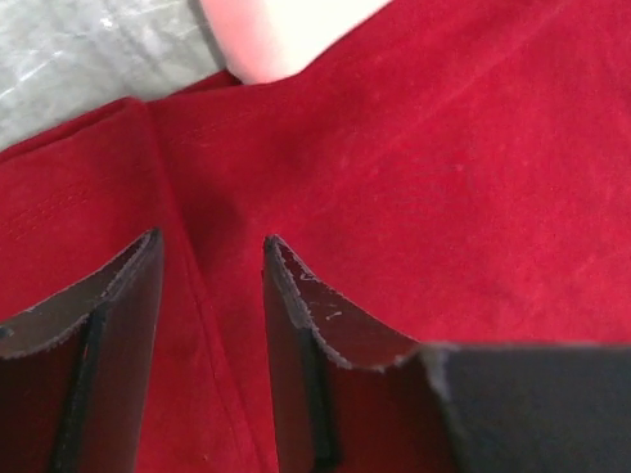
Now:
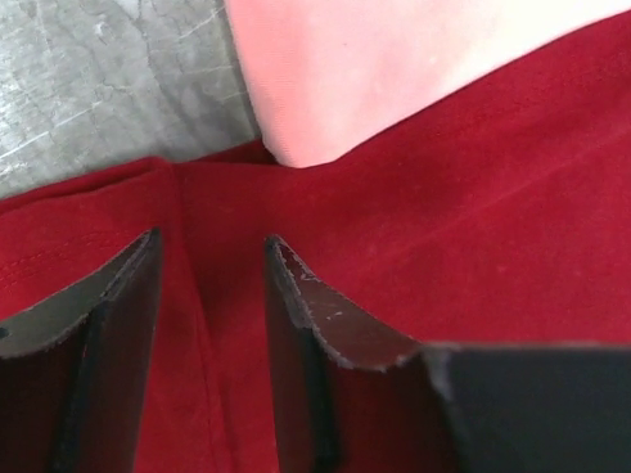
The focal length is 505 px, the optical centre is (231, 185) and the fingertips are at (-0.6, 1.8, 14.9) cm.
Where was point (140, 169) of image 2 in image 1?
[112, 111]
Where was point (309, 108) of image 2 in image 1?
[267, 26]
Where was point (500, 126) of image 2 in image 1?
[443, 27]
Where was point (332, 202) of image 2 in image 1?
[300, 121]
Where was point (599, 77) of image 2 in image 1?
out of view
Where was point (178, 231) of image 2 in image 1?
[159, 170]
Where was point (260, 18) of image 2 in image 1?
out of view
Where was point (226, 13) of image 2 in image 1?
out of view
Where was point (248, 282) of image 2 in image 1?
[233, 213]
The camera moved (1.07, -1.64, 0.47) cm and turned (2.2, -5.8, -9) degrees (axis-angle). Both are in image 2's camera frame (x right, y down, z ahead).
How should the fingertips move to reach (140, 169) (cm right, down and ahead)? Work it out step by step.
Match in image 1: (112, 111)
Lens distortion: small
Without the rotation = (112, 111) rotated by (-2.2, 5.8, 9) degrees = (176, 118)
Parallax in y = 118 - 169 = -51 px
Pixels from centre = 118 - 185 = -67 px
Depth = (focal length · move down - pixels from centre · move ahead) / parallax = (505 · (-1.64) - (-67) · 0.47) / (-51) = (-828.2 - (-31.49)) / (-51) = -796.71 / (-51) = 15.6 cm
Right of the camera = (x - centre x) · depth / focal length = (140 - 231) · 15.6 / 505 = -2.8 cm
Down from the camera = (y - centre y) · depth / focal length = (169 - 185) · 15.6 / 505 = -0.5 cm
Offset = (right, down, depth) - fingertips = (-2.8, -0.5, 15.6) - (-0.6, 1.8, 14.9) = (-2.2, -2.3, 0.7) cm
Between the fingers? no
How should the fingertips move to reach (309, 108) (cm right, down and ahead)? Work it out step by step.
Match in image 1: (267, 26)
Lens distortion: small
Without the rotation = (267, 26) rotated by (-2.2, 5.8, 9) degrees = (341, 56)
Parallax in y = 56 - 108 = -52 px
Pixels from centre = 56 - 185 = -129 px
Depth = (focal length · move down - pixels from centre · move ahead) / parallax = (505 · (-1.64) - (-129) · 0.47) / (-52) = (-828.2 - (-60.63)) / (-52) = -767.57 / (-52) = 14.8 cm
Right of the camera = (x - centre x) · depth / focal length = (309 - 231) · 14.8 / 505 = 2.3 cm
Down from the camera = (y - centre y) · depth / focal length = (108 - 185) · 14.8 / 505 = -2.3 cm
Offset = (right, down, depth) - fingertips = (2.3, -2.3, 14.8) - (-0.6, 1.8, 14.9) = (2.9, -4.1, -0.1) cm
Between the fingers? no
